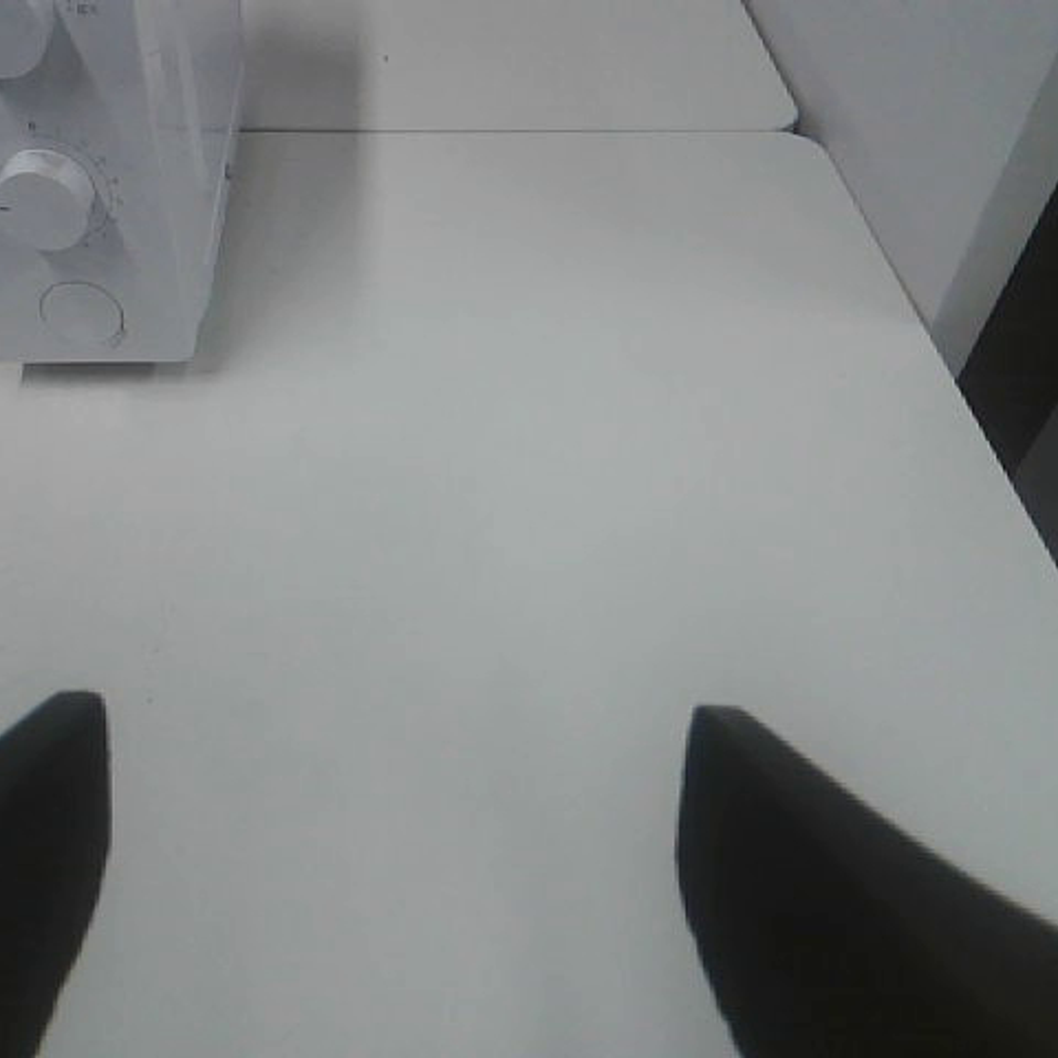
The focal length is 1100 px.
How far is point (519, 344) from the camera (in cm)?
54.1
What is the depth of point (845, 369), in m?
0.528
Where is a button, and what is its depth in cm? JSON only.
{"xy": [80, 316], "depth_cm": 49.4}
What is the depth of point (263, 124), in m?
0.692
